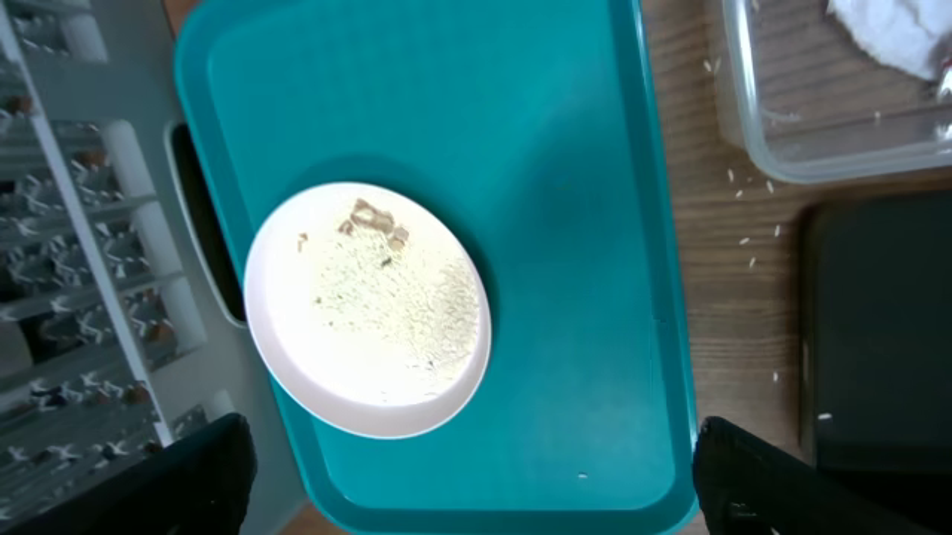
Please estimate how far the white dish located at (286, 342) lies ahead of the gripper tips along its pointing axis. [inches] 9.4
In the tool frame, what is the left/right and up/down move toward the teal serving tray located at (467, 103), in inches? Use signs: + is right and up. (-0.2, +1.5)
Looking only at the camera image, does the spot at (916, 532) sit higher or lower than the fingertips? Lower
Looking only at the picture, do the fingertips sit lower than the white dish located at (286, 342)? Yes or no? Yes
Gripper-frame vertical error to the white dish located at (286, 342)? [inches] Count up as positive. -5.4
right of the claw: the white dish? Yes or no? No
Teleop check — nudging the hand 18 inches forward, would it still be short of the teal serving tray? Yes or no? No
